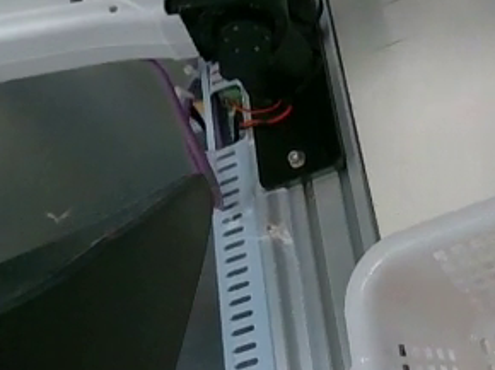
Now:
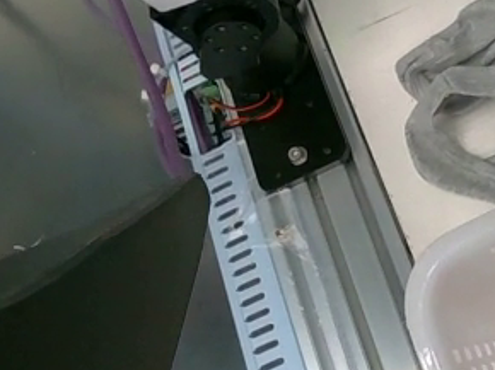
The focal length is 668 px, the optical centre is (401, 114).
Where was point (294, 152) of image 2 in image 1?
[293, 155]
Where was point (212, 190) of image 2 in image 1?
[221, 182]
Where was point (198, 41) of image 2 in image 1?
[216, 40]
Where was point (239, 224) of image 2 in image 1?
[238, 216]
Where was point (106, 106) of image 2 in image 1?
[143, 99]
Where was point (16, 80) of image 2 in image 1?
[73, 69]
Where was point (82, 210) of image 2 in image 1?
[108, 189]
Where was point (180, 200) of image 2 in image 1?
on the gripper
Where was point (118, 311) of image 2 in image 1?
on the gripper
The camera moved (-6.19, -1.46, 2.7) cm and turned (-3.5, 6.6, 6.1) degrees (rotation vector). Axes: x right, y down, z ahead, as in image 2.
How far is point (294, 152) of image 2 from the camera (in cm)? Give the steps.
Match in image 1: (293, 155)
Lens distortion: small
Without the rotation = (293, 155) rotated by (3.5, -6.6, -6.1) degrees = (216, 130)
Parallax in x = 216 - 294 = -78 px
Pixels from centre = 216 - 401 = -185 px
Depth = (focal length * move right - pixels from centre * move ahead) / parallax = (668 * (-6.19) - (-185) * 2.7) / (-78) = (-4134.92 - (-499.5)) / (-78) = -3635.42 / (-78) = 46.6 cm
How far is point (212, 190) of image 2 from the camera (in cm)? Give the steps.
Match in image 1: (221, 182)
Lens distortion: small
Without the rotation = (221, 182) rotated by (3.5, -6.6, -6.1) degrees = (143, 166)
Parallax in x = 143 - 212 = -69 px
Pixels from centre = 143 - 401 = -258 px
Depth = (focal length * move right - pixels from centre * move ahead) / parallax = (668 * (-6.19) - (-258) * 2.7) / (-69) = (-4134.92 - (-696.6)) / (-69) = -3438.32 / (-69) = 49.8 cm
